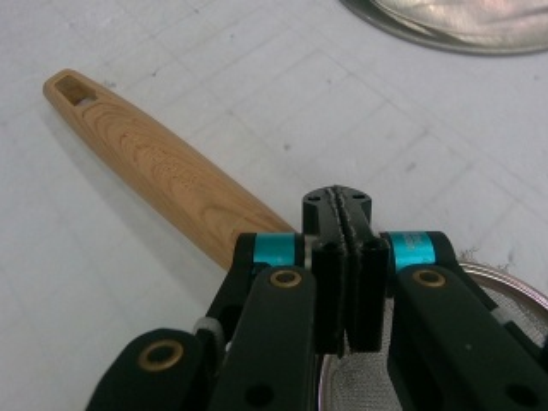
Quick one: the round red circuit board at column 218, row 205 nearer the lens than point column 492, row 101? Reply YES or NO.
Not in this picture

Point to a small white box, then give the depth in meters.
Not visible

Point to the strainer, then give the depth in meters.
column 360, row 379, 0.087 m

